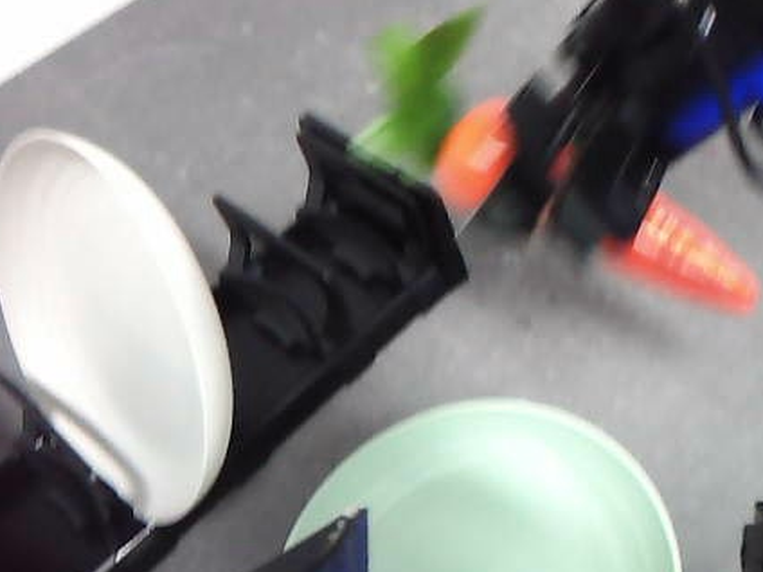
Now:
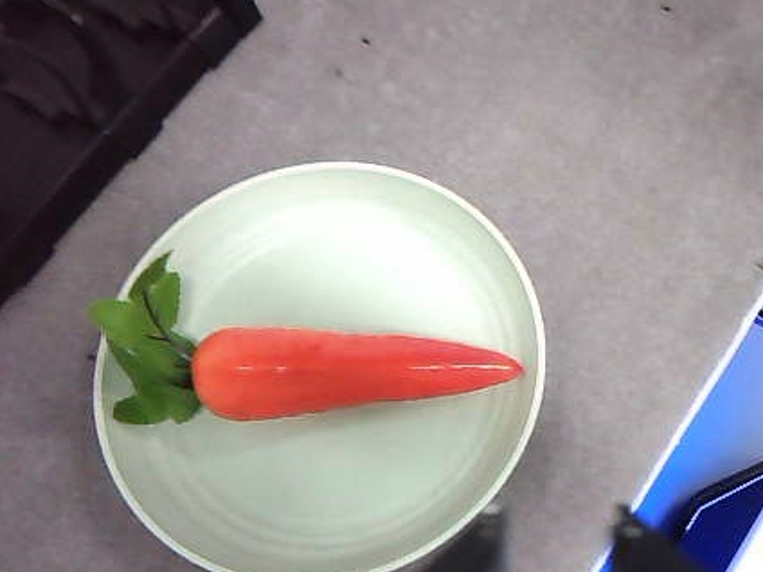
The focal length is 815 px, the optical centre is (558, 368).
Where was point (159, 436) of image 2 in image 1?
out of view
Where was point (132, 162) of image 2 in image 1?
[344, 389]
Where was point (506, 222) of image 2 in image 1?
[664, 469]
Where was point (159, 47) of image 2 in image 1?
[384, 296]
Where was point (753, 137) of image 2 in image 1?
out of view
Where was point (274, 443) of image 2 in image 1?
out of view
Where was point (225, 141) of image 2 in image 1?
[425, 375]
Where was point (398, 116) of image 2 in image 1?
[574, 364]
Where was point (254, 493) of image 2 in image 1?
out of view
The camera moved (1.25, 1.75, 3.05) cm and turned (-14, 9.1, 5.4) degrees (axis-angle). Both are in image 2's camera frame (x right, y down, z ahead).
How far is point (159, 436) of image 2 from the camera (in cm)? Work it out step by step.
Same point in image 1: out of view, so can't triangulate
Depth ≈ 37.7 cm
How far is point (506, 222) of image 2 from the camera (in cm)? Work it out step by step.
Same point in image 1: (664, 469)
Lens distortion: small
Corrected for the turn = (664, 469) rotated by (14, -9.1, -5.4) degrees = (533, 264)
Parallax in y = 264 − 222 = 42 px
Pixels from centre = 264 − 368 = -104 px
Depth = (focal length × move down − pixels from centre × move ahead) ÷ parallax = (815 × 1.75 − (-104) × 3.05) ÷ 42 = (1426.25 − (-317.2)) ÷ 42 = 1743.45 ÷ 42 = 41.5 cm
